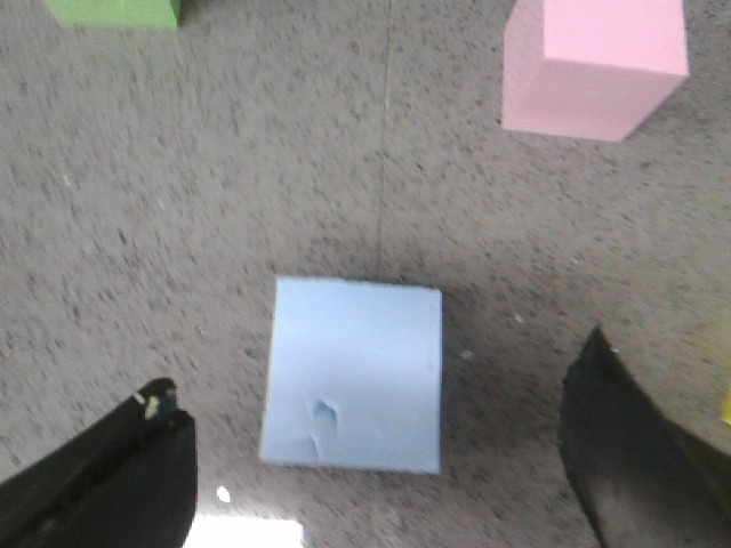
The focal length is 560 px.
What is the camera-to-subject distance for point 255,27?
11.65 inches

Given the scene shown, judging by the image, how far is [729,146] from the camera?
0.977 feet

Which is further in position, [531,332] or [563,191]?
[563,191]

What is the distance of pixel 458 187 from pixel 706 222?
0.126 metres

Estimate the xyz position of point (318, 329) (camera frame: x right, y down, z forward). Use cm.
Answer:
(-1.5, 2.4, 19.7)

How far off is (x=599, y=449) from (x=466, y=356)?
15.9 cm

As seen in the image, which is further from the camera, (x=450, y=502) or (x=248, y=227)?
(x=248, y=227)

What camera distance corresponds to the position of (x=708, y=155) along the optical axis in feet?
0.968

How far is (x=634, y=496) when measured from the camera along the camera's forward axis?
88 millimetres

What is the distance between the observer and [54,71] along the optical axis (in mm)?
281

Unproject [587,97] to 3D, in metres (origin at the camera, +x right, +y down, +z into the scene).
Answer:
(0.103, -0.074, 0.258)

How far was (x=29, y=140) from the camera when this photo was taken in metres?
0.270

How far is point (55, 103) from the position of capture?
0.276 meters

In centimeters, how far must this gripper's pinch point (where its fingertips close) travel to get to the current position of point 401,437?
7.8

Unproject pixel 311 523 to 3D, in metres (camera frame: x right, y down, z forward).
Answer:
(-0.021, 0.108, 0.234)

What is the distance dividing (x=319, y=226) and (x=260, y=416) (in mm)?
90

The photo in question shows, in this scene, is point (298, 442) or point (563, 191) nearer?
point (298, 442)

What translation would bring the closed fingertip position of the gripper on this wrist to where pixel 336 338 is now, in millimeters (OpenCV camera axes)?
(-12, -5, 80)

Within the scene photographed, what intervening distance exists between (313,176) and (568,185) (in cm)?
12.8

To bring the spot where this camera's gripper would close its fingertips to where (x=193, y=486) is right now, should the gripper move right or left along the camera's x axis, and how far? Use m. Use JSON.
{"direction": "left", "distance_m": 0.038}

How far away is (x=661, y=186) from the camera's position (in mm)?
288

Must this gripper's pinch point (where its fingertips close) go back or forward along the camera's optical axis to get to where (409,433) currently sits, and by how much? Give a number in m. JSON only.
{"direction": "forward", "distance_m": 0.073}

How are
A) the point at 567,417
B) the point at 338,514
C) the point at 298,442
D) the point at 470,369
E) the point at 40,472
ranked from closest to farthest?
the point at 40,472, the point at 567,417, the point at 298,442, the point at 338,514, the point at 470,369

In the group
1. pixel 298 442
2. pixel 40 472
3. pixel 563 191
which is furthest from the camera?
pixel 563 191

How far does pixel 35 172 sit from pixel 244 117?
0.330 feet

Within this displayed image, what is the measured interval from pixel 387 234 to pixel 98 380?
143 mm

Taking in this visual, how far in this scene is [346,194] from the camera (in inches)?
10.81
